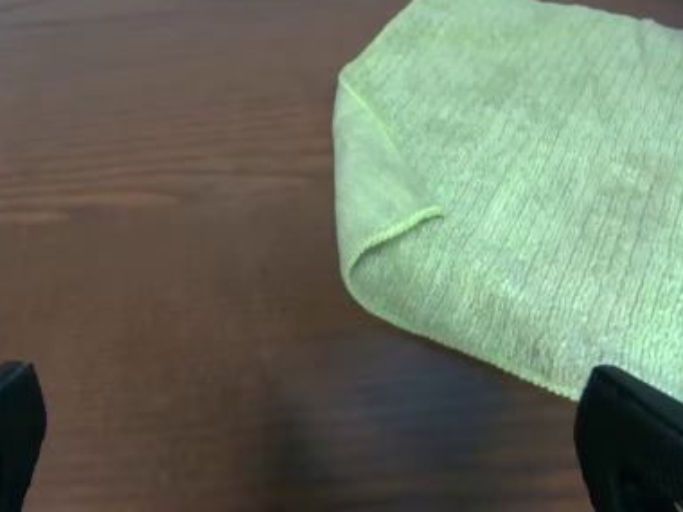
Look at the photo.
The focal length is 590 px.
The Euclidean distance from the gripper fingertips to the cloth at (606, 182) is 26 centimetres.
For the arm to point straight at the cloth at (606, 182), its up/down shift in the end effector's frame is 6 centimetres down.
